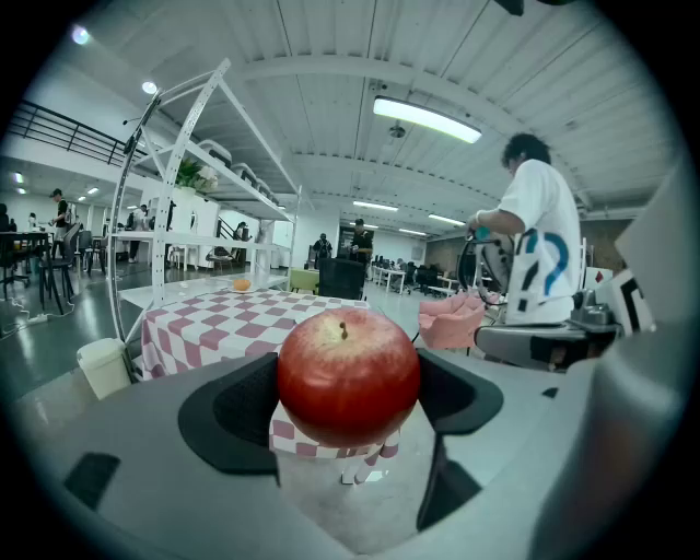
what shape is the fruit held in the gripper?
round
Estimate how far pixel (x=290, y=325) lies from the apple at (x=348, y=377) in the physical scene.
48 cm
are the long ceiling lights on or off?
the long ceiling lights are on.
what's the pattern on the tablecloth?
pink and white checks
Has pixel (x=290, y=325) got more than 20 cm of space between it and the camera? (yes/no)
yes
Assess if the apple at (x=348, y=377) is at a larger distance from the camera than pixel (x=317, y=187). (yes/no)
no
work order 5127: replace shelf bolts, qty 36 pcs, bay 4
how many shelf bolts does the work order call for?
36 pcs
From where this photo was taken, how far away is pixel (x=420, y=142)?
204 cm
